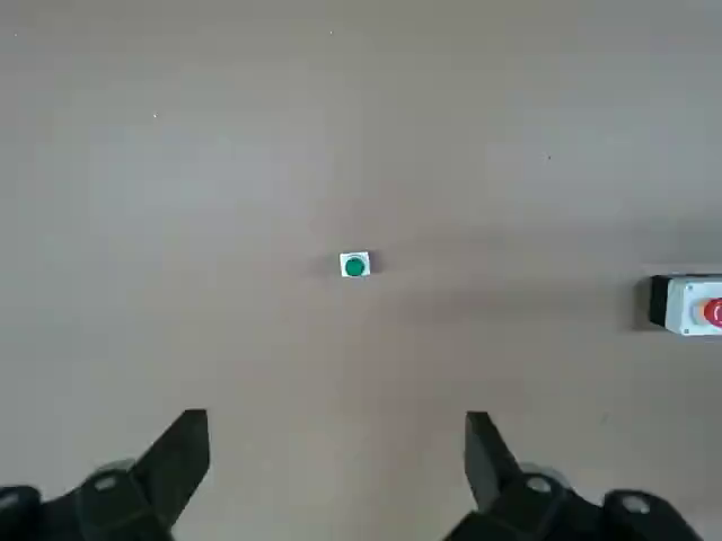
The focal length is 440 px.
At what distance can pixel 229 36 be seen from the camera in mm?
564

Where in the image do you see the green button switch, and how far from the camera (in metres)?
[353,264], 0.559 metres

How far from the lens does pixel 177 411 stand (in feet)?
2.124

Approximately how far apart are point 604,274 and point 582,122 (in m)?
0.213

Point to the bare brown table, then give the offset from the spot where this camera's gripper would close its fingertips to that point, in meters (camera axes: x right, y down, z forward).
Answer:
(226, 136), offset (-0.175, -0.238, 0.428)

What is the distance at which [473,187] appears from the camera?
1.962 ft

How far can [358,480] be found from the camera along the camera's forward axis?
0.668 metres

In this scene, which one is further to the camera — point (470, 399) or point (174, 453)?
point (470, 399)

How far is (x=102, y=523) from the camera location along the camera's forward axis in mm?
79

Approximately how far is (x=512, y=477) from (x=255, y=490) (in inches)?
26.12

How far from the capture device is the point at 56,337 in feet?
2.059

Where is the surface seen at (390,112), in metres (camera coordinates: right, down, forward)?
(0.037, -0.219, 0.581)

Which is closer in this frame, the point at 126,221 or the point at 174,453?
the point at 174,453

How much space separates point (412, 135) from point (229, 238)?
0.286 metres

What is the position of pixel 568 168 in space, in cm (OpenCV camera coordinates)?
(28.0, -14.8, 59.5)

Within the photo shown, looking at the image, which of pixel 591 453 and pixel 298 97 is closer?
pixel 298 97

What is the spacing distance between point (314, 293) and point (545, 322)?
33.5 centimetres

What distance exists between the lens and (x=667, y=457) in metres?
0.665

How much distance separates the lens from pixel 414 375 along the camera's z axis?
0.641m
